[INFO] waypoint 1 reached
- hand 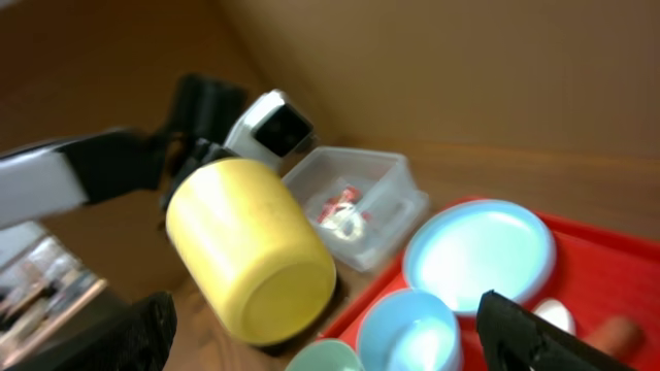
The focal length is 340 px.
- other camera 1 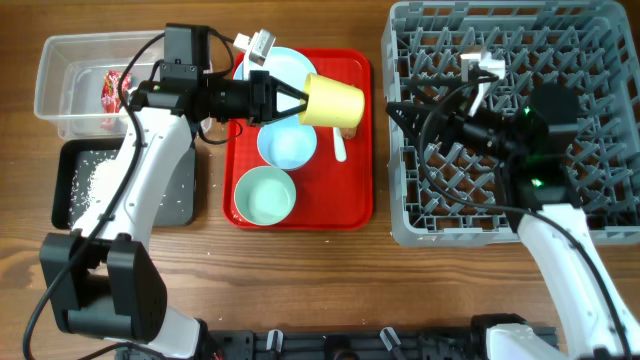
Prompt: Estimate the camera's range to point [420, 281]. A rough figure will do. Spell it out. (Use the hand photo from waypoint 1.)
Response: eighteen inches

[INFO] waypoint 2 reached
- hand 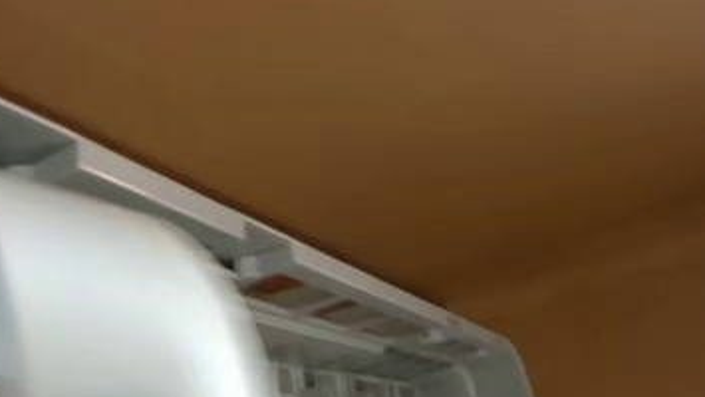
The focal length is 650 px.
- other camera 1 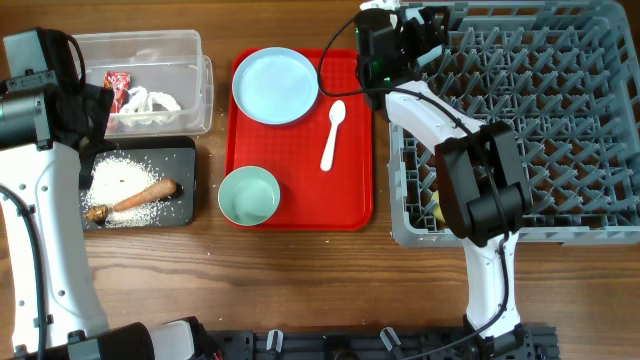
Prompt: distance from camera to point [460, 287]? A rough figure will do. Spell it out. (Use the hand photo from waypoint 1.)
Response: seventeen inches

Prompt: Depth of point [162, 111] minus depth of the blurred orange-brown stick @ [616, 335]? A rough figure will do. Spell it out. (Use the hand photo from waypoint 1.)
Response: twenty inches

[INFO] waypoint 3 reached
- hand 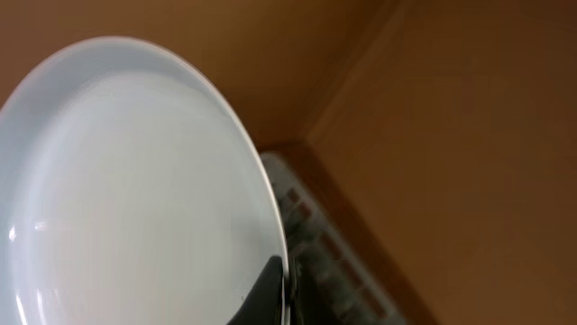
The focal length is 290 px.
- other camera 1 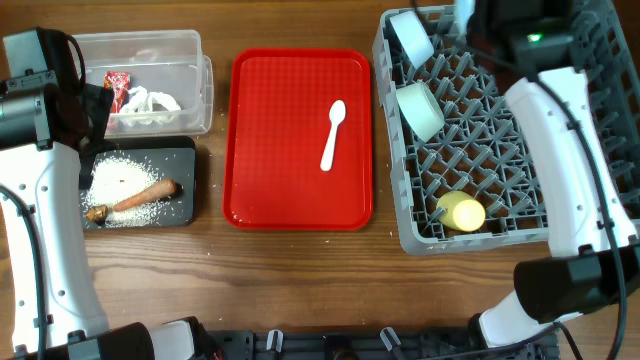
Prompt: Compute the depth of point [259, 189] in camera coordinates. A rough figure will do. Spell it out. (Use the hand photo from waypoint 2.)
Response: sixteen inches

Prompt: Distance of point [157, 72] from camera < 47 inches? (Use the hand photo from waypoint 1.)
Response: yes

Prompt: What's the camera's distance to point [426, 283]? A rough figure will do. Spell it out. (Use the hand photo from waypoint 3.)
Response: twenty-three inches

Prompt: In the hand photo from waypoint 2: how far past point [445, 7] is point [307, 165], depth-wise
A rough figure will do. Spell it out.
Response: four inches

